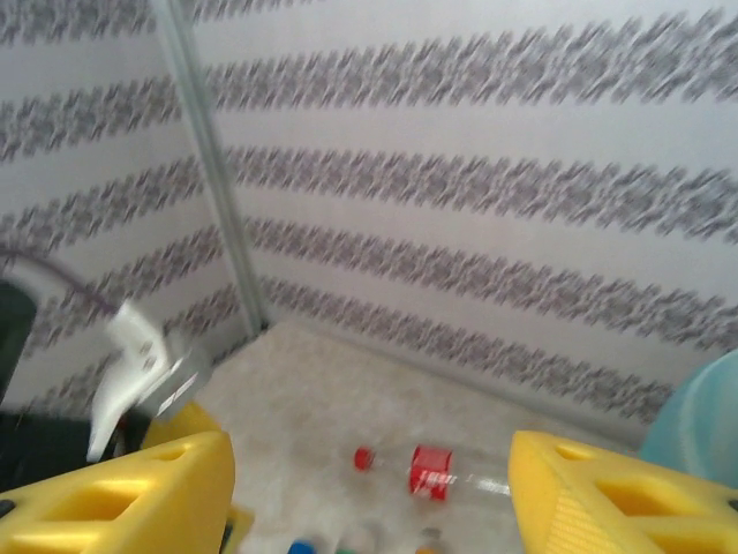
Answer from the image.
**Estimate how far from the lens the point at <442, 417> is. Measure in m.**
0.691 meters.

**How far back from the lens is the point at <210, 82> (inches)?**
I'd say 30.4 inches.

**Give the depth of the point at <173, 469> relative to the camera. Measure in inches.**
Maybe 2.9 inches.

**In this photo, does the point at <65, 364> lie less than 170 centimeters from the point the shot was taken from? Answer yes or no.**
Yes

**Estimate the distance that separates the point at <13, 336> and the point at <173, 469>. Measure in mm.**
About 192 millimeters.

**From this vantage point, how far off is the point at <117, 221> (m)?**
It's about 0.733 meters away.

